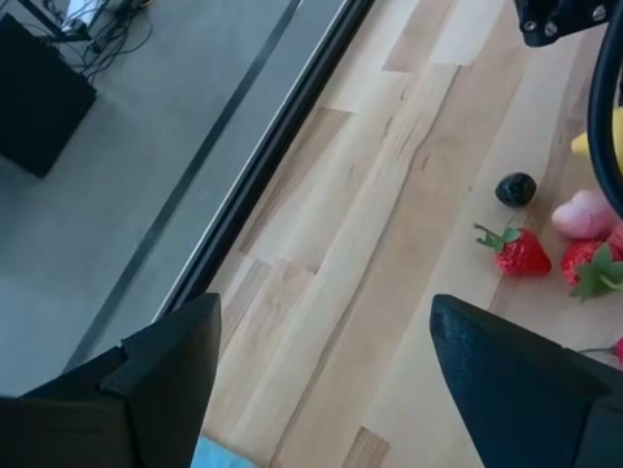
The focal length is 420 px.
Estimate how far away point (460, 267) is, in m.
0.306
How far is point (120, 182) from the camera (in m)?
2.145
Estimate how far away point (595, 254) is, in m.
0.242
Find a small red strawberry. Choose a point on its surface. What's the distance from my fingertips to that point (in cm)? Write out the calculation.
Where the fingertips would meet: at (328, 310), depth: about 11.0 cm
Small red strawberry: at (521, 258), depth: about 26.9 cm
Ahead = object depth - fingertip depth = 26.9 - 11.0 = 15.9 cm
Right of the fingertips: about 13.9 cm
Down from the fingertips: about -0.6 cm
Total distance = sqrt(ahead^2 + right^2 + down^2) = sqrt(15.9^2 + 13.9^2 + (-0.6)^2) = 21.1 cm
